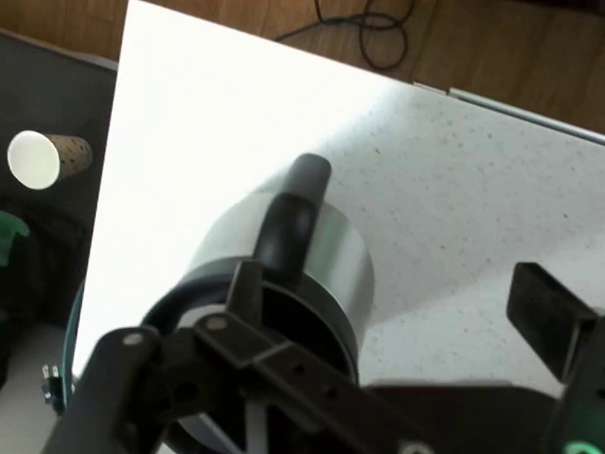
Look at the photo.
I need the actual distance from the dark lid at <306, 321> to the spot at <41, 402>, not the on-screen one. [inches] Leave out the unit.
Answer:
29.0
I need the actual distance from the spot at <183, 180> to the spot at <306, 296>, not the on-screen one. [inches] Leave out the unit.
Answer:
8.5
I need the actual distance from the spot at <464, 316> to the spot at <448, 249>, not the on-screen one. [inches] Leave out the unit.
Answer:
2.6
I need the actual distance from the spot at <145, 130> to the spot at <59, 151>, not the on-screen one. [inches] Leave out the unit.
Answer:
15.8
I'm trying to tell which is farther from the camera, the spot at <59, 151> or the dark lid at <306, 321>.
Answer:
spot at <59, 151>
